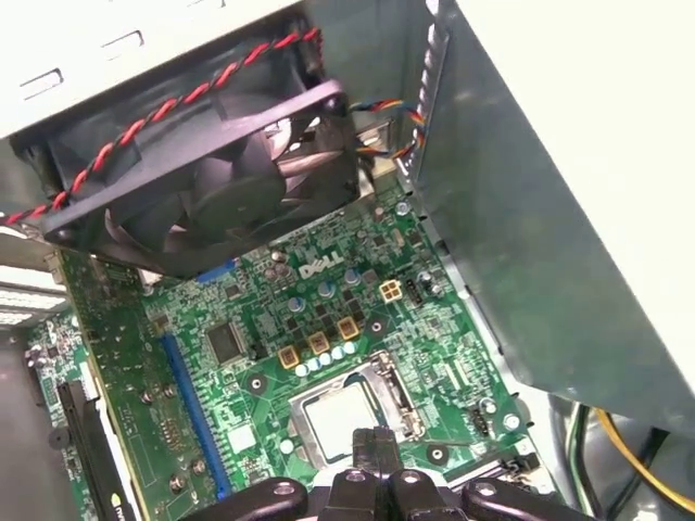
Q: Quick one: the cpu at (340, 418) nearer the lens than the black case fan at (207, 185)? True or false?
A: False.
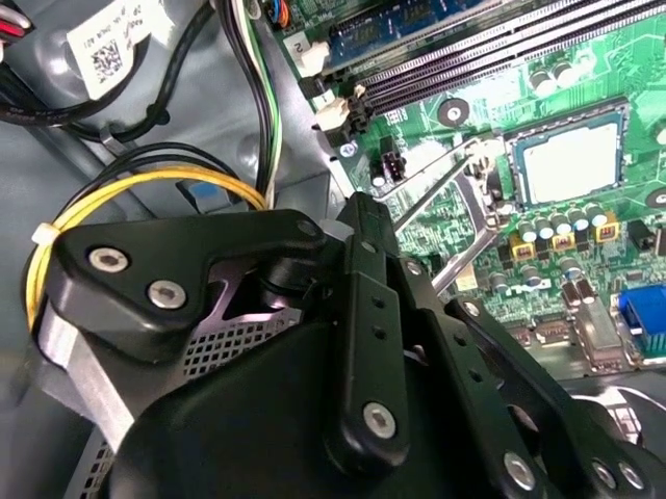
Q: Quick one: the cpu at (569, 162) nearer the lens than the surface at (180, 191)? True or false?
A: True.
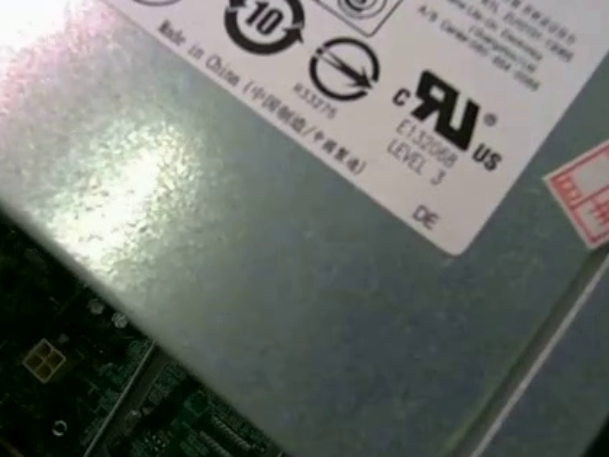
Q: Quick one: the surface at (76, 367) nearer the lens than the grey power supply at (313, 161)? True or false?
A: False.
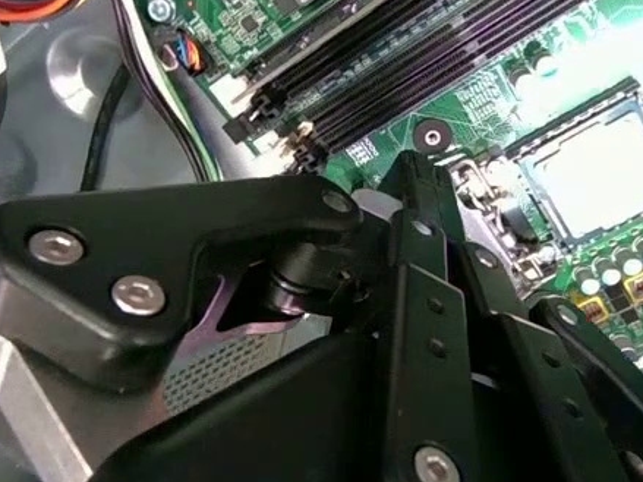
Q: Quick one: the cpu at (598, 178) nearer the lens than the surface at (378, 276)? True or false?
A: False.
